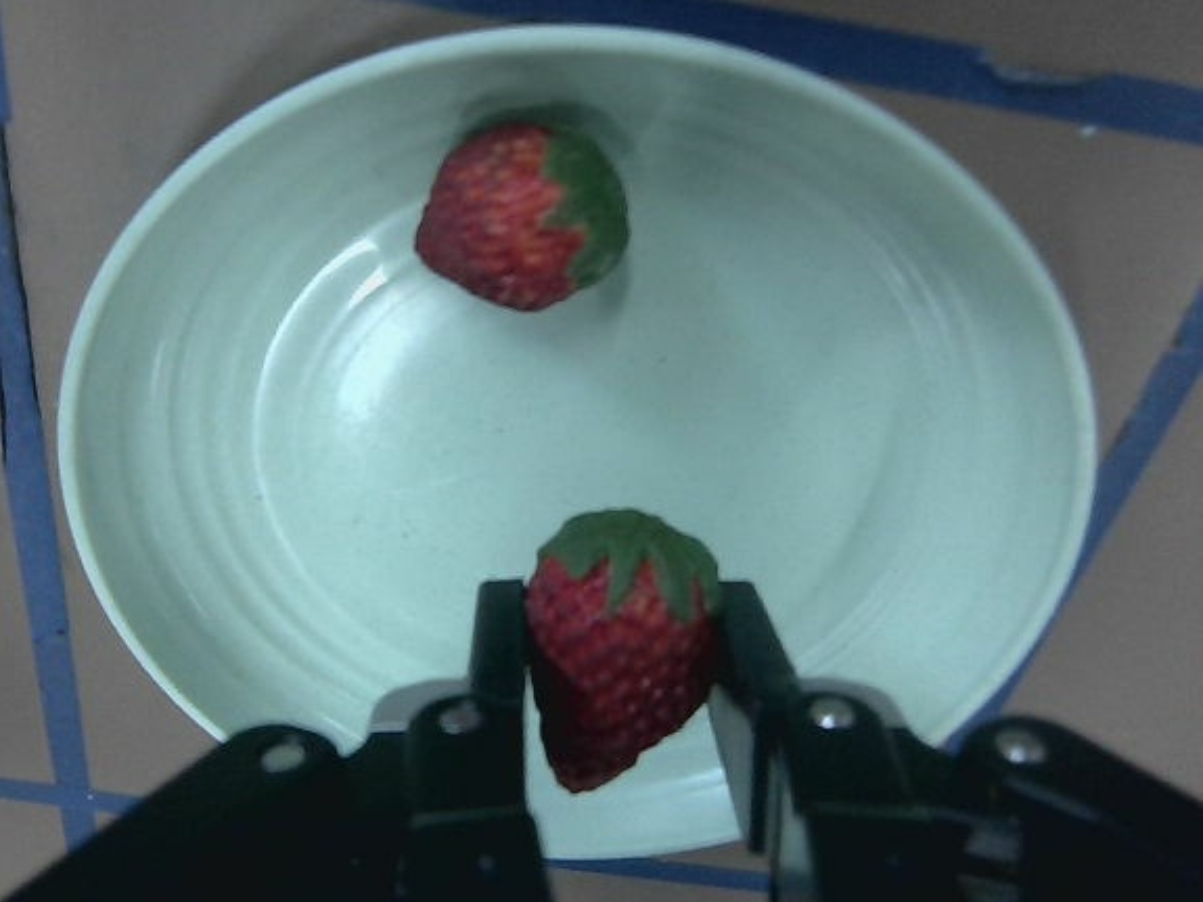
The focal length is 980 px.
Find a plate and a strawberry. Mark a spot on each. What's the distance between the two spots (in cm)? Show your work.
Plate: at (823, 371), depth ≈ 19.5 cm
Strawberry: at (624, 589), depth ≈ 12.8 cm
Difference in the image plane ≈ 5.4 cm
Depth difference = 19.5 − 12.8 = 6.7 cm
Distance = √(difference in the image plane² + depth difference²) = √(5.4² + 6.7²) = 8.6 cm
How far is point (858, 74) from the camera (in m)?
0.17
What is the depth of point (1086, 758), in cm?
10.2
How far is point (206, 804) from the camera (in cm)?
9.6
